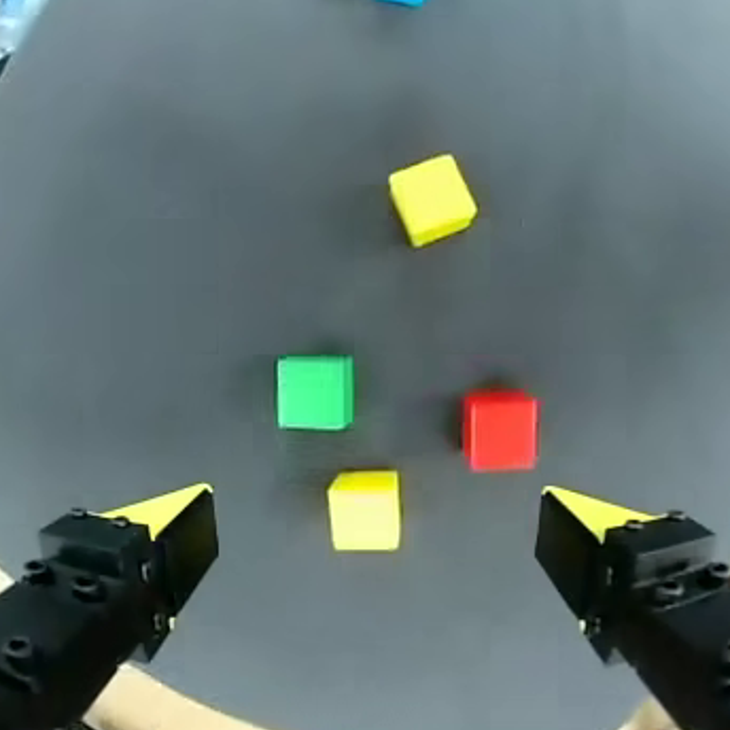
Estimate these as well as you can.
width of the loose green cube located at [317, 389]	1.3 inches.
